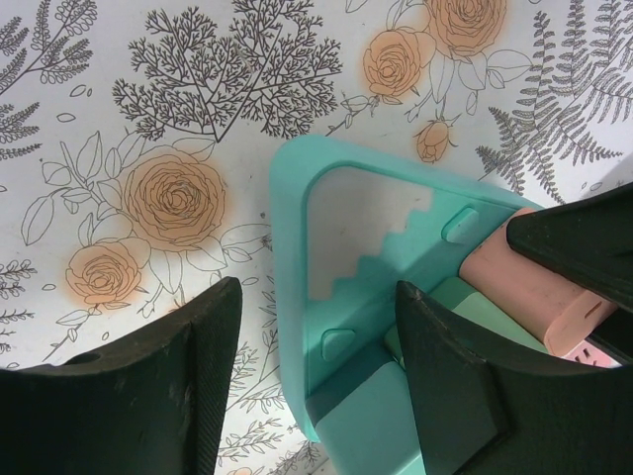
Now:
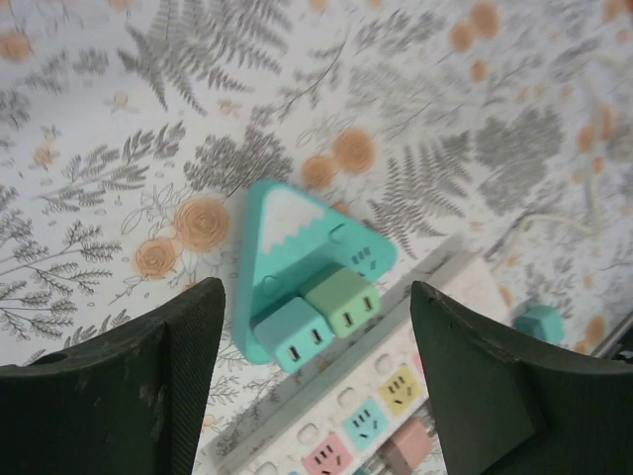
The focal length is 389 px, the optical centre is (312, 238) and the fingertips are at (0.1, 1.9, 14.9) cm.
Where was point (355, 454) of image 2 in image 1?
out of view
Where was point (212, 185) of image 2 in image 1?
[181, 123]
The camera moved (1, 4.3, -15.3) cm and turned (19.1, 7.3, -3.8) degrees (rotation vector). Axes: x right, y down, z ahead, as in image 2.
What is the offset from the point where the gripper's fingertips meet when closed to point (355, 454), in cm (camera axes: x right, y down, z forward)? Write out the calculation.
Match in image 1: out of view, so can't triangulate
Depth ≈ 32.3 cm
Right of the camera ≈ 3.6 cm
Down from the camera ≈ 18.2 cm
Offset = (right, down, depth) - fingertips = (3.6, 18.2, 32.3) - (0.1, 1.9, 14.9) = (3.5, 16.3, 17.4) cm
Between the fingers? no
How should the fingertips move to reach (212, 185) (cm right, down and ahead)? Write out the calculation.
Match in image 1: (181, 123)
Lens distortion: small
Corrected for the turn = (181, 123) rotated by (-19.1, -7.3, 3.8) degrees = (134, 244)
Parallax in x = 134 - 212 = -78 px
Pixels from centre = 134 - 312 = -178 px
Depth = (focal length · move right - pixels from centre · move ahead) / parallax = (389 · 1 - (-178) · (-15.3)) / (-78) = (389 - 2723.4) / (-78) = -2334.4 / (-78) = 29.9 cm
Right of the camera = (x - centre x) · depth / focal length = (212 - 312) · 29.9 / 389 = -7.7 cm
Down from the camera = (y - centre y) · depth / focal length = (185 - 238) · 29.9 / 389 = -4.1 cm
Offset = (right, down, depth) - fingertips = (-7.7, -4.1, 29.9) - (0.1, 1.9, 14.9) = (-7.8, -6.0, 15.0) cm
Between the fingers? no
